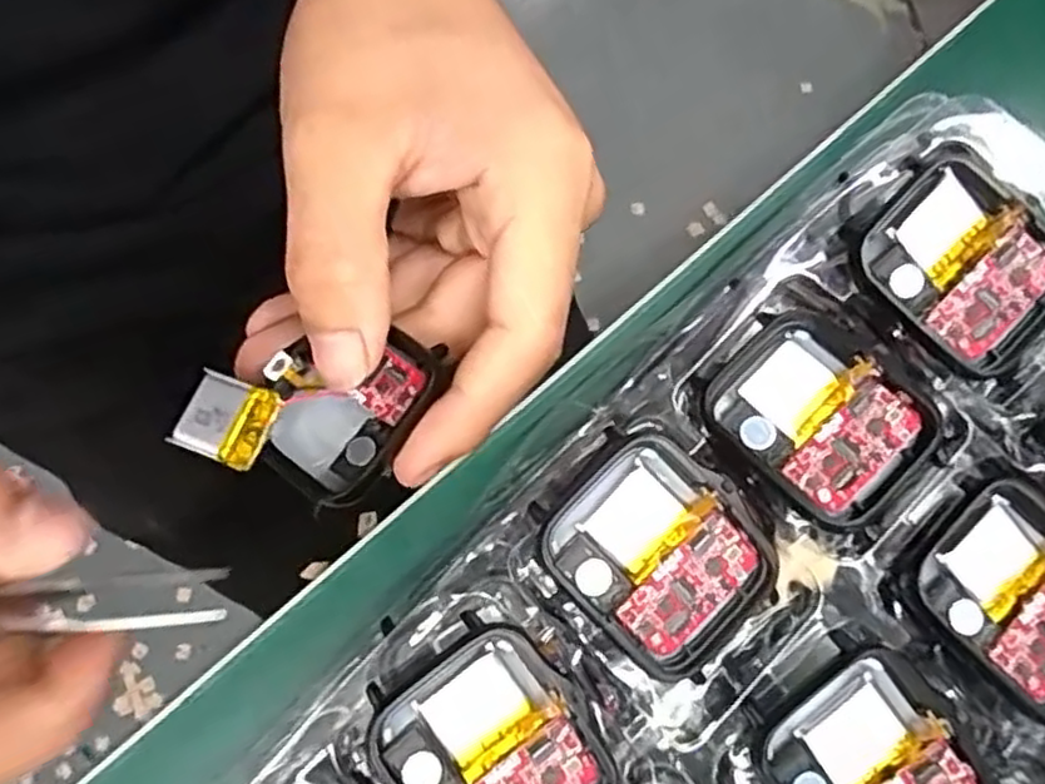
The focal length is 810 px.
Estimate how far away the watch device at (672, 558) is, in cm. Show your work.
Endpoints: (588, 479), (736, 627)
Physical size ≈ 4.3 cm
Apparent size = √((736 − 588)² + (627 − 479)²) = 209 px
Distance = focal length × physical size / apparent size = 810 × 4.3 / 209 = 16.7 cm
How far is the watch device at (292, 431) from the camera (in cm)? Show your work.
Endpoints: (204, 370), (397, 455)
Physical size ≈ 5.1 cm
Apparent size = √((397 − 204)² + (455 − 370)²) = 211 px
Distance = focal length × physical size / apparent size = 810 × 5.1 / 211 = 19.6 cm
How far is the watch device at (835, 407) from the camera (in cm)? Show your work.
Endpoints: (746, 342), (902, 485)
Physical size ≈ 4.5 cm
Apparent size = √((902 − 746)² + (485 − 342)²) = 212 px
Distance = focal length × physical size / apparent size = 810 × 4.5 / 212 = 17.2 cm
